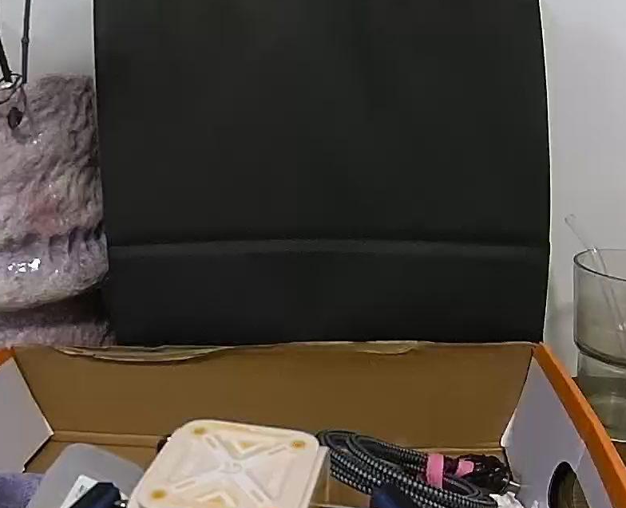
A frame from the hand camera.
(1) I'd like the distance from the camera to the spot at pixel (140,263).
Solution: 34.3 centimetres.
(2) How long would a straight line from the spot at pixel (140,263) to the spot at pixel (456,40) be?
Solution: 21.9 centimetres.
(3) what depth is the spot at pixel (456,40) at
Solution: 29.3 centimetres.
